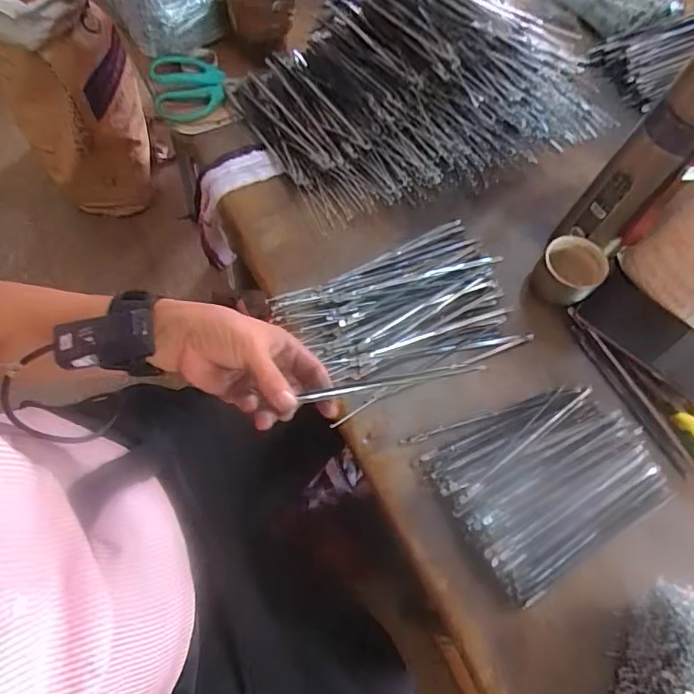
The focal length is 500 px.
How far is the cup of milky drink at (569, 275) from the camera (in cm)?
53.1
